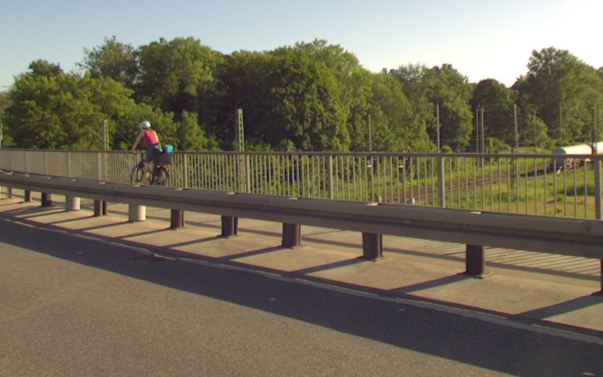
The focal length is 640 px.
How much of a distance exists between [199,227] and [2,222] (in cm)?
495

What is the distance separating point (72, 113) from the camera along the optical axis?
251 feet

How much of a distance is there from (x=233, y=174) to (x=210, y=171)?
0.74 metres

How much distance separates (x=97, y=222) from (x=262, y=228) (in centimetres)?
359

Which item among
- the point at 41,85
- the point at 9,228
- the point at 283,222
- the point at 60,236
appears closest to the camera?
the point at 283,222

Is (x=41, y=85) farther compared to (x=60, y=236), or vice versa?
(x=41, y=85)

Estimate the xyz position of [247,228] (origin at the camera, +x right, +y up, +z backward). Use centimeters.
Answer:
(-85, -58, -1002)

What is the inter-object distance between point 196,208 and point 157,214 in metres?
3.20

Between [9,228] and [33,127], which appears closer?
[9,228]

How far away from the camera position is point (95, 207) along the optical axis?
45.3ft

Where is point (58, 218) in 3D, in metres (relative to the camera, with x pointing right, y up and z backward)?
(-4.67, -0.54, -12.48)

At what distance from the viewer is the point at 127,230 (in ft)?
34.4

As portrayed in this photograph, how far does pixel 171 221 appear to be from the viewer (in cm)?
1005

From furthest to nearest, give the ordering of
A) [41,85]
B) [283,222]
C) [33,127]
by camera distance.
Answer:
[41,85], [33,127], [283,222]

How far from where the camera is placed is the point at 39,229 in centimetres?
1188

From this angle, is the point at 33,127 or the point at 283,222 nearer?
the point at 283,222

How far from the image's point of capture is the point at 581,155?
820cm

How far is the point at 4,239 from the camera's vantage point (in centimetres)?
1062

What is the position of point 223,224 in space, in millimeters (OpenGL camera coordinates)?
(-1291, -553, -10610)

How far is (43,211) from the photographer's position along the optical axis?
13556 millimetres

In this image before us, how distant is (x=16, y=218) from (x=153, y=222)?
3.90m

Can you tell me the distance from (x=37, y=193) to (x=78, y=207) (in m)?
0.91

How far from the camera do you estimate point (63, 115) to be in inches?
2998
